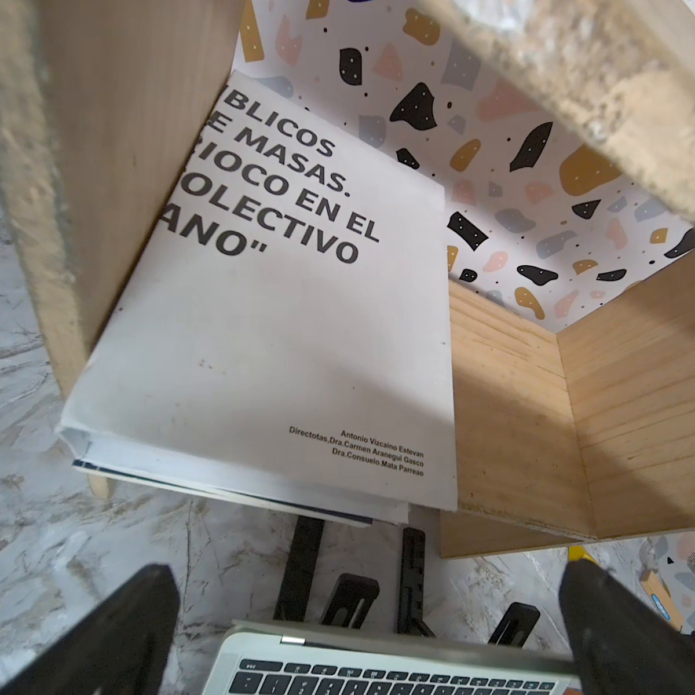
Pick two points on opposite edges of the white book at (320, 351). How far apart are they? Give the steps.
True size: about 15.4 cm
Edges: (139, 260), (453, 418)
Apparent size = sqrt((453 - 139)^2 + (418 - 260)^2) = 352 px
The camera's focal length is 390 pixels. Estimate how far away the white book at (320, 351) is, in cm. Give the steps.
Depth = focal length * true size / apparent size = 390 * 15.4 / 352 = 17.1 cm
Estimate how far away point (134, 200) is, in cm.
13.5
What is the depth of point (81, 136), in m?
0.087
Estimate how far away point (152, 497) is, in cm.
36.9
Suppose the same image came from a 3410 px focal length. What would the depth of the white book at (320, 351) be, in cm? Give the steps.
Depth = focal length * true size / apparent size = 3410 * 15.4 / 352 = 149.2 cm
